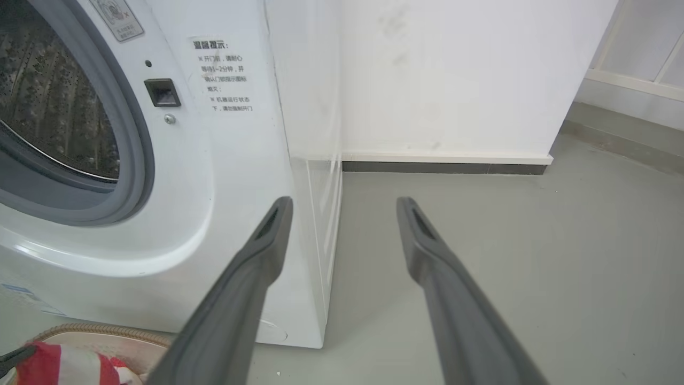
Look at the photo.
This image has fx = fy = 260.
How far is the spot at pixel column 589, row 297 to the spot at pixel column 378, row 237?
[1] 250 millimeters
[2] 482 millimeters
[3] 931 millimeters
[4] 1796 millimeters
[2]
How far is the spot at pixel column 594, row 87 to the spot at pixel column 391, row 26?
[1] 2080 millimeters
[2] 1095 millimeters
[2]
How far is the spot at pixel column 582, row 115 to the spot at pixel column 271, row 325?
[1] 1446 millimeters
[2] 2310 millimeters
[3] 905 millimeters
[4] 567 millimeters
[1]
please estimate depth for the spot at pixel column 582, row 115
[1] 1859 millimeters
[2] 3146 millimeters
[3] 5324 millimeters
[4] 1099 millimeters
[4]
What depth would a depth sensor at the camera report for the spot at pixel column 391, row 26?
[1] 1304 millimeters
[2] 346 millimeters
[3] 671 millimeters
[3]
